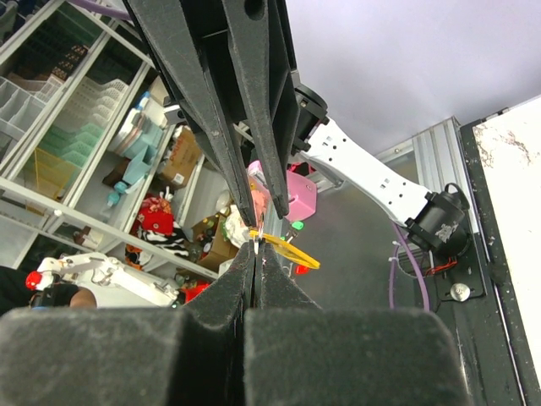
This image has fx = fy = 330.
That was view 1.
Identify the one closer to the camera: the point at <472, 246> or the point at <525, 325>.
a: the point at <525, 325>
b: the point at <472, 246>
a

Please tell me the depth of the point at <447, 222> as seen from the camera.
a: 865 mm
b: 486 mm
b

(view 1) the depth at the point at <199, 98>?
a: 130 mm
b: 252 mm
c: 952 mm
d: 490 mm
a

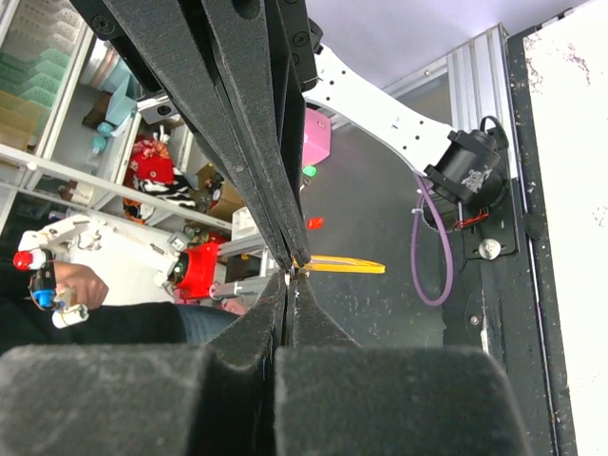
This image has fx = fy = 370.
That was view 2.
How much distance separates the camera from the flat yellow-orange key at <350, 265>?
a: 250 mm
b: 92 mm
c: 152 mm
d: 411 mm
c

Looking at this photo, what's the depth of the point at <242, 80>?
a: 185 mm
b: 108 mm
b

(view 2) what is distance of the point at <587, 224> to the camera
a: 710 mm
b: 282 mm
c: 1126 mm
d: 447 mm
d

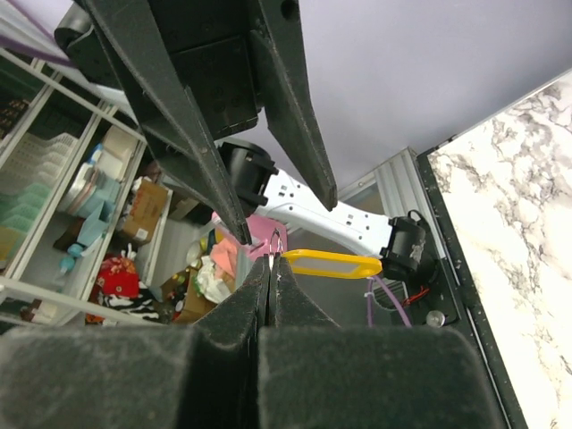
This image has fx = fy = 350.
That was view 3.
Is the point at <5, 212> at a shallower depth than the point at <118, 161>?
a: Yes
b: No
a

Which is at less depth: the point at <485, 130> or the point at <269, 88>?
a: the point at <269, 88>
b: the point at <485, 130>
a

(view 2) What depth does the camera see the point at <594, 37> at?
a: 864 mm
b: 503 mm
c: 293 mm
b

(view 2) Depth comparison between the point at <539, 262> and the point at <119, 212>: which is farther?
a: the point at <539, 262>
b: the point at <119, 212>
b

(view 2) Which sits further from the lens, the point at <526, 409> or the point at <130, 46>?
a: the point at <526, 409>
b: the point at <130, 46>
a

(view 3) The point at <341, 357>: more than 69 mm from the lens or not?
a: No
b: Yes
a

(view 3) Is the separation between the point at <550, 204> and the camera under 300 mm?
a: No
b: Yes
a

